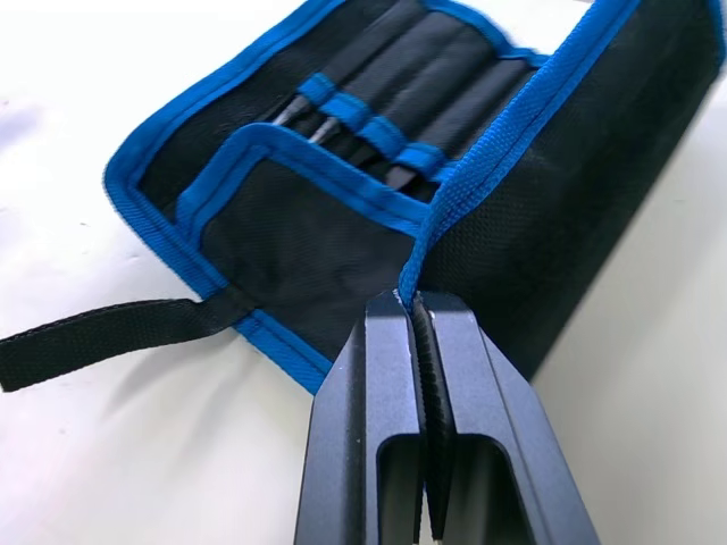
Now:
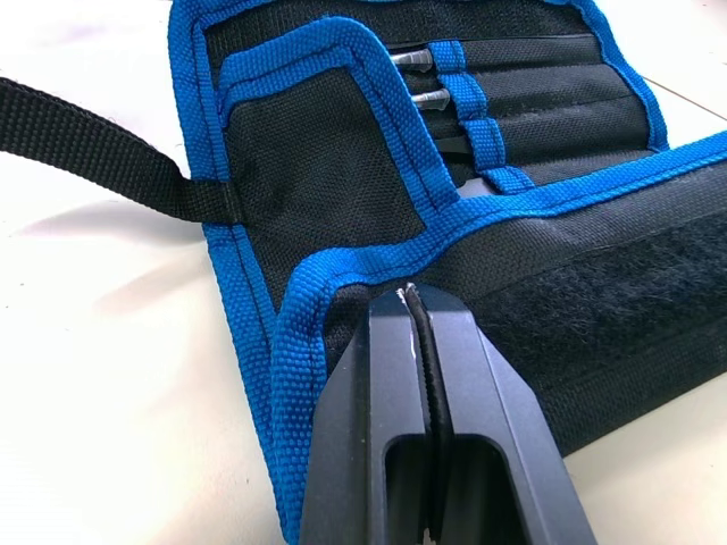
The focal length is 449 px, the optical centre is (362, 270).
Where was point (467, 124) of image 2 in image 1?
[362, 132]
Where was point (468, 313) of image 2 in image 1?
on the gripper
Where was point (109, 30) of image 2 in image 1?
[70, 148]
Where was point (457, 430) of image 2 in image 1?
on the gripper
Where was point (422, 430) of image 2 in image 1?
on the gripper
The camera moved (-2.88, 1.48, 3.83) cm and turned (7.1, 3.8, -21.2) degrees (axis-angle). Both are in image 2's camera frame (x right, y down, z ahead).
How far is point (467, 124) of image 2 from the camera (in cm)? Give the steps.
Same point in image 1: (362, 132)
Lens distortion: small
With the camera's turn undone = (362, 132) rotated by (-7.1, -3.8, 21.2) degrees = (372, 194)
Parallax in x = 372 - 467 = -95 px
Pixels from centre = 372 - 362 = 10 px
Depth = (focal length * move right - pixels from centre * move ahead) / parallax = (449 * (-2.88) - 10 * 3.83) / (-95) = (-1293.12 - 38.3) / (-95) = -1331.42 / (-95) = 14.0 cm
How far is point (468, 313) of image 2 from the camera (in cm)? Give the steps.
Same point in image 1: it moves with the camera, so can't triangulate
Estimated depth: about 7.9 cm
